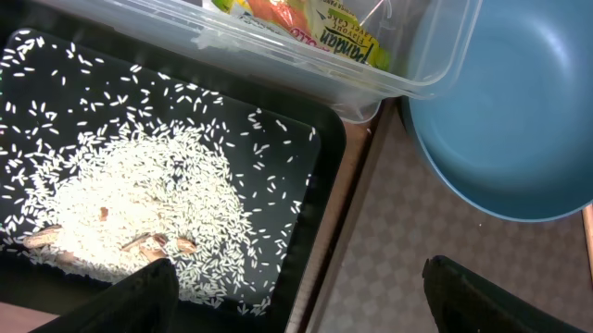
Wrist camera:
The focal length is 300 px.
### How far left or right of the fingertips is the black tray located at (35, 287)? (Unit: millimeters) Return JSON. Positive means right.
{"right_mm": -191}

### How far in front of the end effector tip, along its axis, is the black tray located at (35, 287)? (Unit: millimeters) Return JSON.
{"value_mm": 85}

